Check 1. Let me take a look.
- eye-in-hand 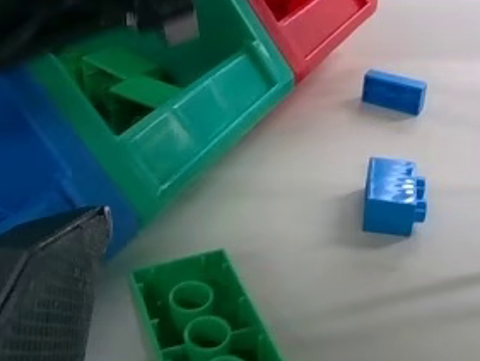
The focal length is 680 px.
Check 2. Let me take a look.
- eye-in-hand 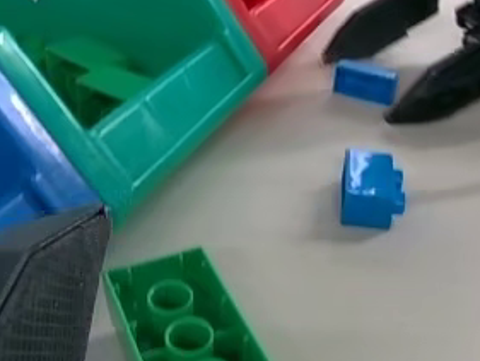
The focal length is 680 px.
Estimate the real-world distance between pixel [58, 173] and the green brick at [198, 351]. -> 6.4 centimeters
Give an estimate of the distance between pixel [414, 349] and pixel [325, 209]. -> 7.3 centimeters
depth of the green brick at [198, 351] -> 16.5 centimeters
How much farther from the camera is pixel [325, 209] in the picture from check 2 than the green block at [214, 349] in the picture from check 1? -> 8.6 centimeters
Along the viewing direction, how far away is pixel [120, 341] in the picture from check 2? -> 18.9 centimeters
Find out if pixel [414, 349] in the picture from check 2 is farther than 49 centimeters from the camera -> No
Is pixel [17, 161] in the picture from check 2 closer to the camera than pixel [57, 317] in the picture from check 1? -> No
